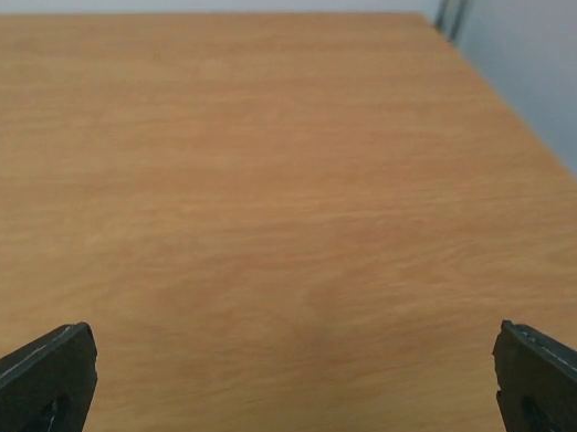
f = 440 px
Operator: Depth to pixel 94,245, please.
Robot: 236 millimeters.
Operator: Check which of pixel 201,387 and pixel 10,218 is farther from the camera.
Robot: Pixel 10,218.
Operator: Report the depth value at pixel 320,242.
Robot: 247 millimeters.
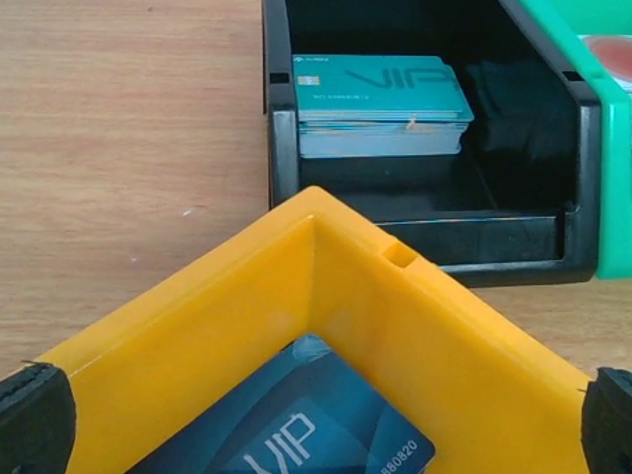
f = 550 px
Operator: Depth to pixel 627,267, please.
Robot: 203 millimeters.
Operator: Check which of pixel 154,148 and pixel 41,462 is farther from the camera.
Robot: Pixel 154,148.
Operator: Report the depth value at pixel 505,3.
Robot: 246 millimeters.
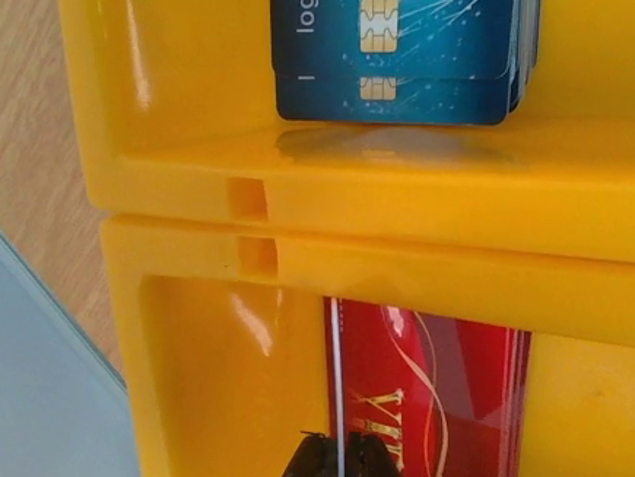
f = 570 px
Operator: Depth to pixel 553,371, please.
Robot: 150 millimeters.
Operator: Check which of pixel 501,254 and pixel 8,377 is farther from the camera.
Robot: Pixel 8,377.
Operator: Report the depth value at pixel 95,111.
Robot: 103 millimeters.
